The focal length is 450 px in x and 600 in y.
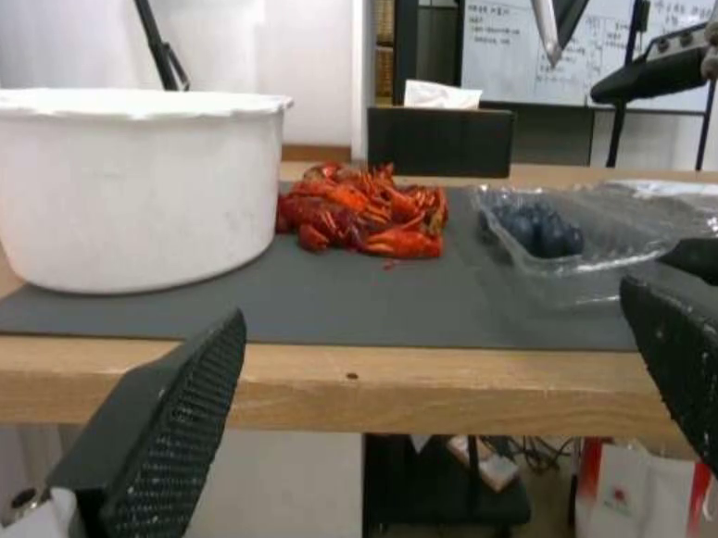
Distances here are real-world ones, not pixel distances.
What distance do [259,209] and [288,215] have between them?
7.2 cm

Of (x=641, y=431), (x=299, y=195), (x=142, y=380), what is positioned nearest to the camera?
(x=142, y=380)

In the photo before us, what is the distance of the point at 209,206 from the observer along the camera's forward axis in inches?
12.48

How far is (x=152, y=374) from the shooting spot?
9.3 cm

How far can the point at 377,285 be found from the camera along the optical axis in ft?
1.074

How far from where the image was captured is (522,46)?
7.683 feet

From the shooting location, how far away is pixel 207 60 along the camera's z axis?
84.9 centimetres

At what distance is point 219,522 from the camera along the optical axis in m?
1.103

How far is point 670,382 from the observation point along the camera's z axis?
0.317 ft

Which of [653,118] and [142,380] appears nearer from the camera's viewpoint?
[142,380]

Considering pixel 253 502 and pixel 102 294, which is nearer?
pixel 102 294

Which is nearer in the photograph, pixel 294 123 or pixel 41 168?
pixel 41 168

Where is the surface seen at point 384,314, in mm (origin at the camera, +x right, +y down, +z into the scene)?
(16, 22, 290)

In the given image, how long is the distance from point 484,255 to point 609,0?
243.5cm

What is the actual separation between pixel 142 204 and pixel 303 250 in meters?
0.130

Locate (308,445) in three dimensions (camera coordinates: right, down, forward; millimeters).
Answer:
(-114, 301, 1034)

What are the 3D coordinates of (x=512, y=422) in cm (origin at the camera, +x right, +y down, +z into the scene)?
(8.0, 6.0, 22.8)

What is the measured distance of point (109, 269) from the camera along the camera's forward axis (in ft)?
0.993

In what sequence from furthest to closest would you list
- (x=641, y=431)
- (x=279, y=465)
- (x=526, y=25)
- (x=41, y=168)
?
1. (x=526, y=25)
2. (x=279, y=465)
3. (x=41, y=168)
4. (x=641, y=431)

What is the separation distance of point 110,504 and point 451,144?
67.8 centimetres

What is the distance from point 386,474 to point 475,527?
0.259m

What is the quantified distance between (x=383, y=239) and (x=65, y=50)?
802 mm

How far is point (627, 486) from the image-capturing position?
969 millimetres
